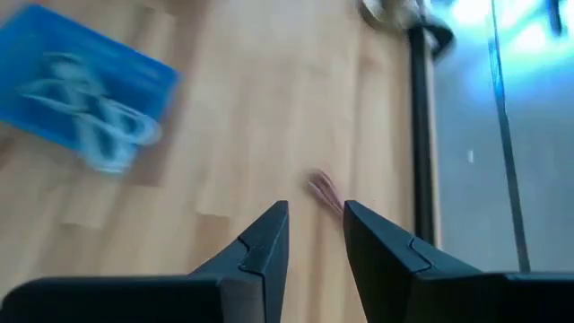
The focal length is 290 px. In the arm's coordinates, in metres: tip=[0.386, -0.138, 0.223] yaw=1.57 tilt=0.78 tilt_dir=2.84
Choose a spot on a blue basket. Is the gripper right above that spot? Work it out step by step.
Blue basket: pixel (52, 48)
Where the gripper would land: (241, 253)
Gap right in the image ≈ -0.220 m
Gap up in the image ≈ 0.200 m
Image right, in the arm's axes = (cos(yaw), sin(yaw)) = (cos(1.57), sin(1.57)) = (0.001, 1.000)
Image up, in the arm's axes = (-sin(yaw), cos(yaw)) = (-1.000, 0.001)
Move = gap right × image right + gap up × image up = -0.220 × (0.001, 1.000) + 0.200 × (-1.000, 0.001) = (-0.200, -0.220) m
Goal = tip + move = (0.386, -0.138) + (-0.200, -0.220) = (0.186, -0.358) m
Length of the move = √((-0.200)² + (-0.220)²) = 0.297 m
Lined up (within 0.02 m)? 0.297 ≥ 0.02, so no
